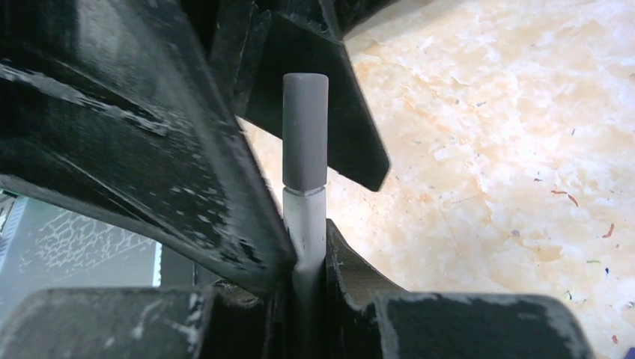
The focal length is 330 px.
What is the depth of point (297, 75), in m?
0.085
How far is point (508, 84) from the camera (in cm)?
35.9
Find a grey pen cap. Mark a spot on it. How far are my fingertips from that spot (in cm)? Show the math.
Where the fingertips would meet: at (308, 226), depth ≈ 14.9 cm
Grey pen cap: at (305, 102), depth ≈ 8.4 cm
Ahead = object depth - fingertip depth = 8.4 - 14.9 = -6.5 cm
Right of the fingertips ≈ 0.1 cm
Down from the fingertips ≈ -4.1 cm
Total distance = sqrt(ahead^2 + right^2 + down^2) = sqrt((-6.5)^2 + 0.1^2 + (-4.1)^2) = 7.7 cm
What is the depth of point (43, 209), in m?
0.596
